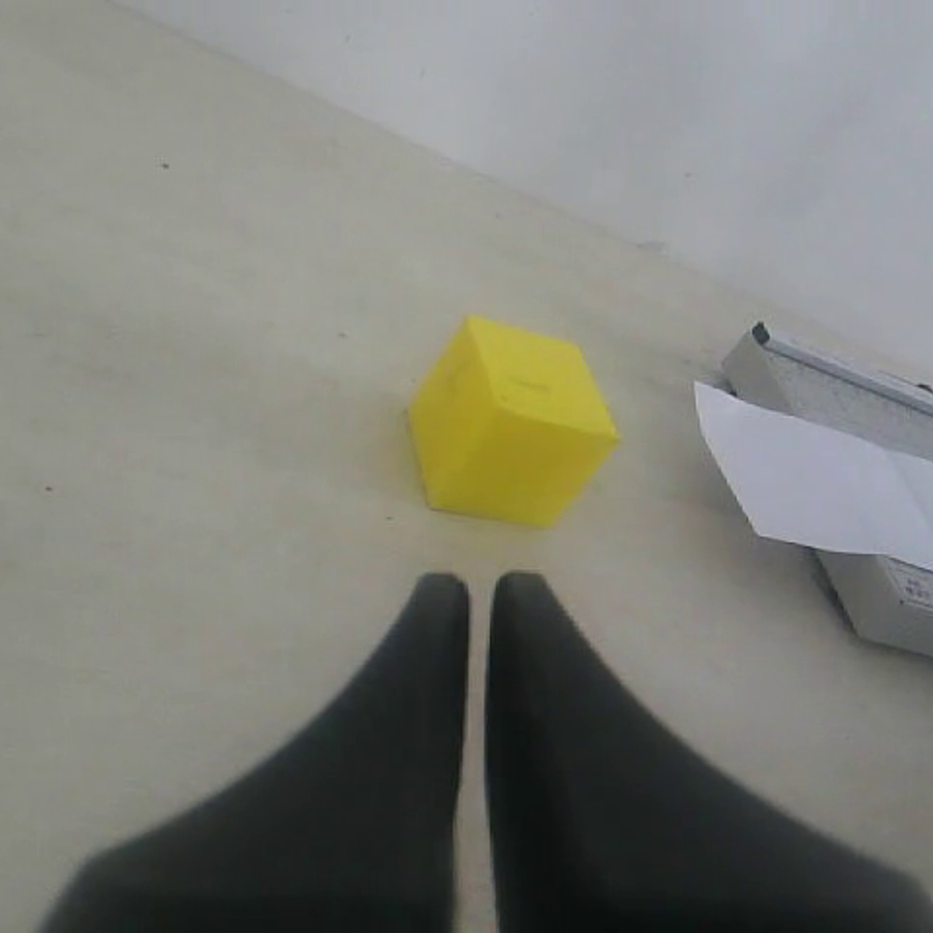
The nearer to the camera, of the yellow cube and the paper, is the yellow cube.
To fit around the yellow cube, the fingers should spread 9.0 centimeters.
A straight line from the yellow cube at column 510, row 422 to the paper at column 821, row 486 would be 22.4 centimeters long.
